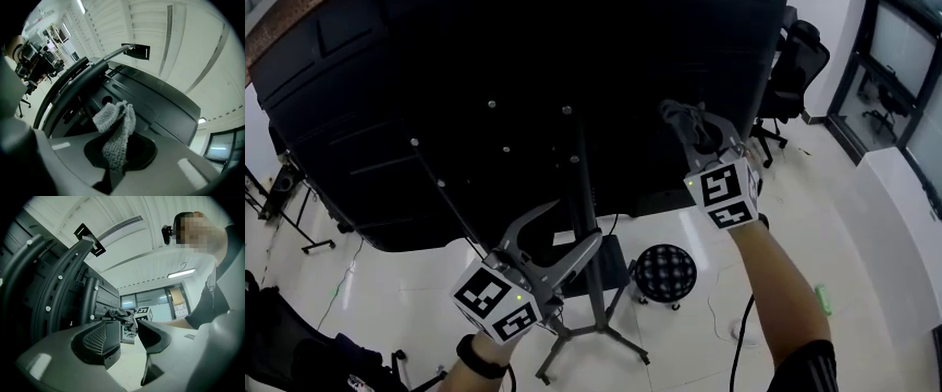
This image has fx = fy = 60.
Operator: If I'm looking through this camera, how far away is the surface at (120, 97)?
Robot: 14.4 centimetres
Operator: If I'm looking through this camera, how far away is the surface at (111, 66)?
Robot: 39.4 centimetres
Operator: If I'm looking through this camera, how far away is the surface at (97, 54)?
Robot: 281.8 centimetres
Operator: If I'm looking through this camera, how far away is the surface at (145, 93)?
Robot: 23.4 centimetres
